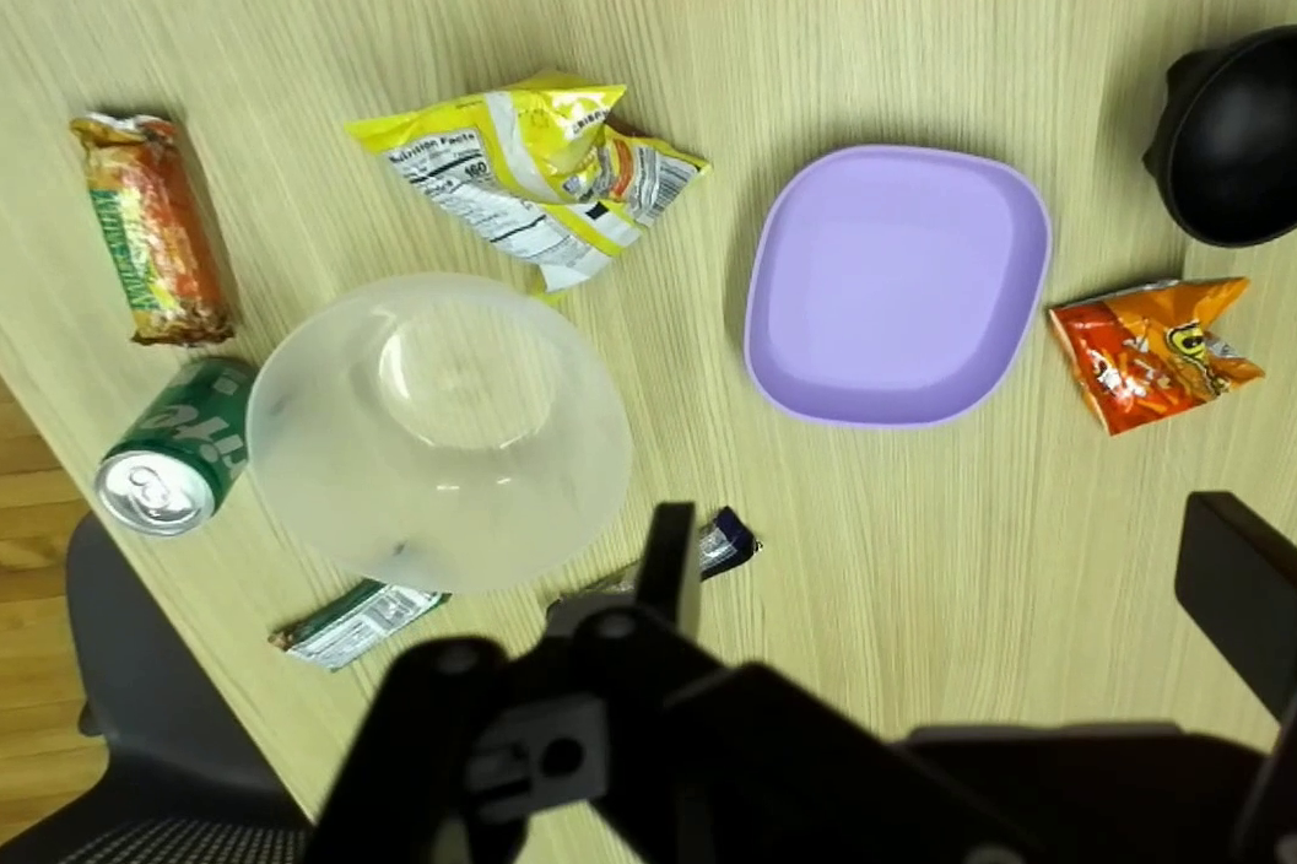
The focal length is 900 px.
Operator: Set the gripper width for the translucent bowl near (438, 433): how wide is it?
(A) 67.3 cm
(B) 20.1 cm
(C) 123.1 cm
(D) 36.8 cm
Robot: B
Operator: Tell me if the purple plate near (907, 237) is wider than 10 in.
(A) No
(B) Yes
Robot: A
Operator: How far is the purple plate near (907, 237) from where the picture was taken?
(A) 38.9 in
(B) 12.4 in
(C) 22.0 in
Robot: C
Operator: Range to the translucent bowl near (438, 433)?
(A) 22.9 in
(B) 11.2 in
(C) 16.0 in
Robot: A
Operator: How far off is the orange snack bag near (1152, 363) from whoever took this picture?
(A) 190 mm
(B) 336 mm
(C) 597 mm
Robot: C
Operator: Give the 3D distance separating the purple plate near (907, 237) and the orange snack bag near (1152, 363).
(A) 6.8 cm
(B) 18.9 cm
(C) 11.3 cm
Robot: B
